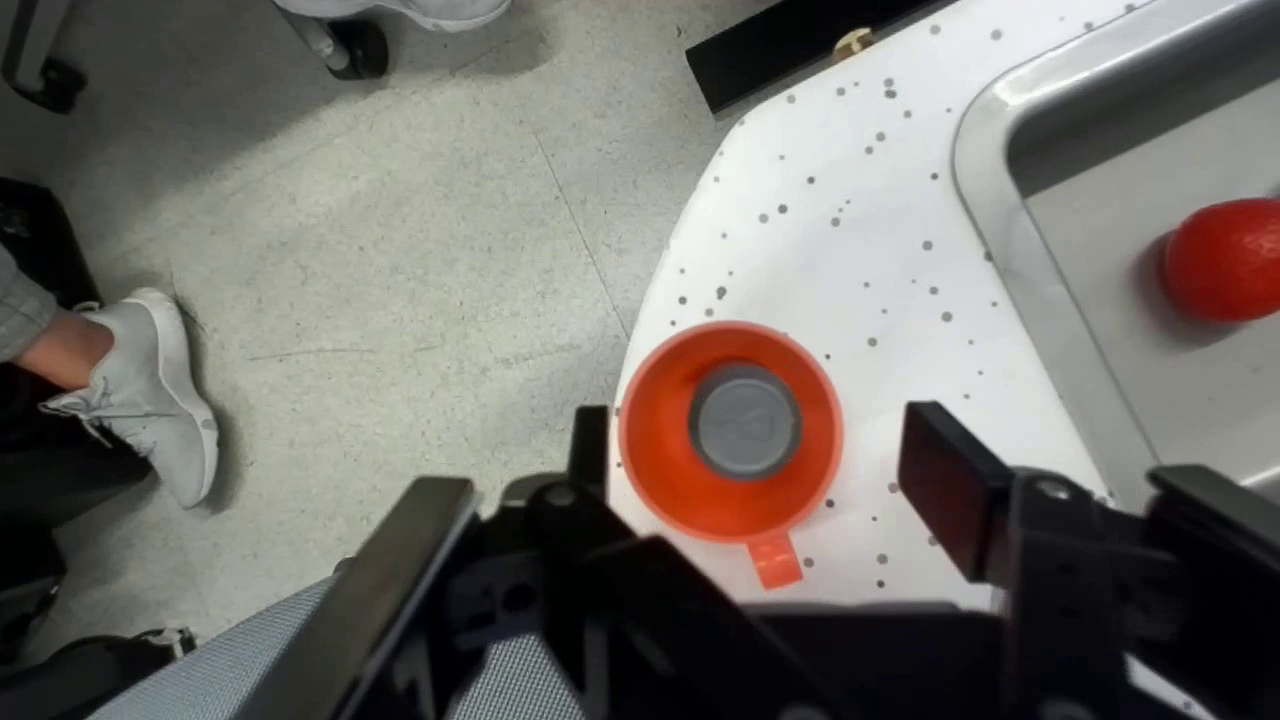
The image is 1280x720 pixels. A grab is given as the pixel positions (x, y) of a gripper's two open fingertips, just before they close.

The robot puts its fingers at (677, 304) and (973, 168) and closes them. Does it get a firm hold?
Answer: No

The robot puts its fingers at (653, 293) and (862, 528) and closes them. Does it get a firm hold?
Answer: Yes

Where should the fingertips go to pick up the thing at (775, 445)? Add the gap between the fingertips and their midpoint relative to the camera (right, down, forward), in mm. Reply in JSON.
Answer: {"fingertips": [[638, 331], [836, 523]], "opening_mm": 77, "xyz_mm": [27, 18, 208]}

